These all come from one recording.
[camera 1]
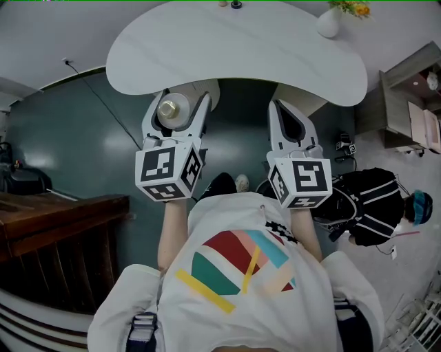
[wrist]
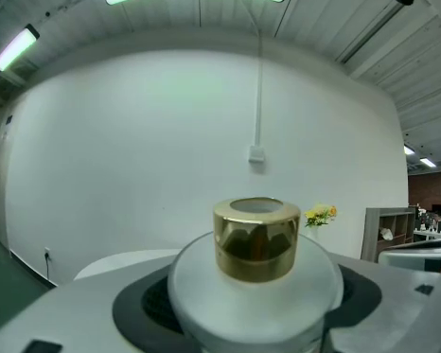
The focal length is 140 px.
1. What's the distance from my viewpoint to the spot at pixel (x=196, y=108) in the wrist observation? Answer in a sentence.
Its depth is about 34.3 inches.
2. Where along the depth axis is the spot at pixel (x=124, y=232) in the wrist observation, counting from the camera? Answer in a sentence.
The spot at pixel (x=124, y=232) in the wrist observation sits about 31.0 inches away.
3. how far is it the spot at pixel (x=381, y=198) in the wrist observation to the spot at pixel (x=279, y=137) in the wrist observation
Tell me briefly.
Close to 45.9 inches.
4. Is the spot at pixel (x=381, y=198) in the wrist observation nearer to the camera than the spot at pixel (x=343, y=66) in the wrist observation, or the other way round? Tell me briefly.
the spot at pixel (x=381, y=198) in the wrist observation
